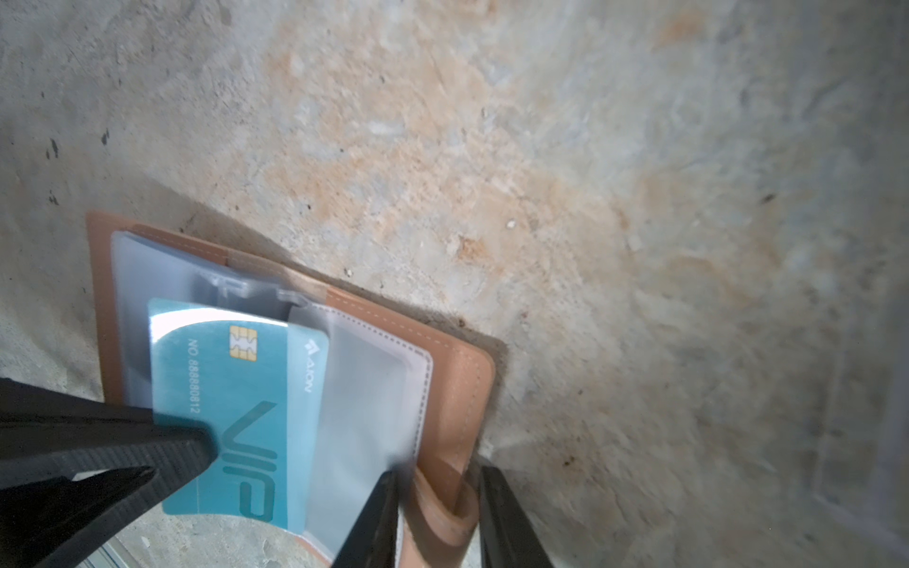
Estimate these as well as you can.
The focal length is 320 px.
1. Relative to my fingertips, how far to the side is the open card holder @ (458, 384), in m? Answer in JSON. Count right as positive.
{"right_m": 0.004}
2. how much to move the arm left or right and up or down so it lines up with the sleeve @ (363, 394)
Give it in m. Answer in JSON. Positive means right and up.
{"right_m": -0.025, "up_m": 0.017}
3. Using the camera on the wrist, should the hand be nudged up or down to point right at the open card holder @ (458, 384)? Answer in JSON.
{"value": "up"}
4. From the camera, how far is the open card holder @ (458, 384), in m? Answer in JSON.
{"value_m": 0.092}
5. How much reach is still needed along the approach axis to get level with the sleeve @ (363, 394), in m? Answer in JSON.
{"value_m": 0.016}
